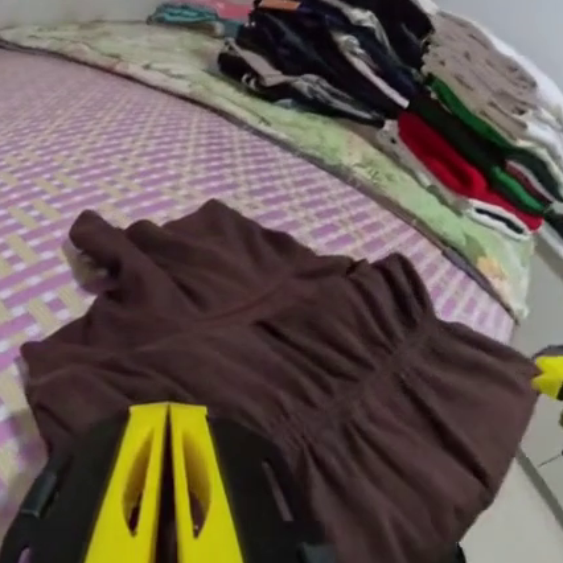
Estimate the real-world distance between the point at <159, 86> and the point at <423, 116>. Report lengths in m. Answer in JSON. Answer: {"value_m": 0.602}
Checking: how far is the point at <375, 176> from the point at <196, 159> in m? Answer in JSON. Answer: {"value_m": 0.342}
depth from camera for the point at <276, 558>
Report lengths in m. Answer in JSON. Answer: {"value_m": 0.062}
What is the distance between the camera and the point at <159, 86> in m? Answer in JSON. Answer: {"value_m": 0.877}
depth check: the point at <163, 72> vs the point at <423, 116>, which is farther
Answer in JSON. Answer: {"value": "point at <163, 72>"}
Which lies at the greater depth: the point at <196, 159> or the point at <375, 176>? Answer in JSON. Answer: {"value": "point at <375, 176>"}
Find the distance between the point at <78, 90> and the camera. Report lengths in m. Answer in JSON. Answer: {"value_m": 0.756}
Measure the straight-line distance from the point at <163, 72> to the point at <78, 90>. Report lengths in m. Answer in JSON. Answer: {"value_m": 0.239}
